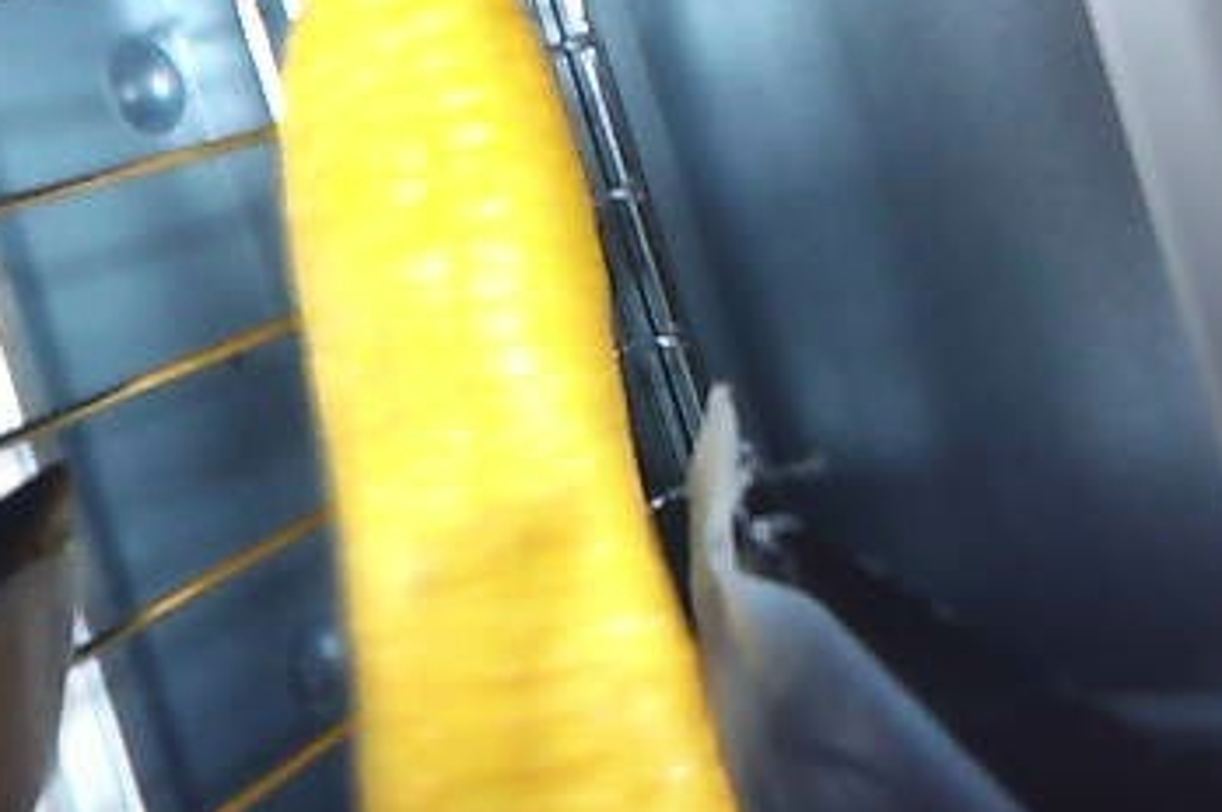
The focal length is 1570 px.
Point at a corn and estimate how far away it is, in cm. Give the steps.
Position in the image: (537, 757)
Opposite edges: (341, 534), (637, 460)
Size in pixels = √((637 − 341)² + (534 − 460)²) = 305 px
Real size ≈ 3.2 cm
Depth = focal length × real size ÷ size in pixels = 1570 × 3.2 ÷ 305 = 16.5 cm
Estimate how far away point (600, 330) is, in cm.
16.7
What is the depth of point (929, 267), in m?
0.281
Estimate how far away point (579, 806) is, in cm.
15.5
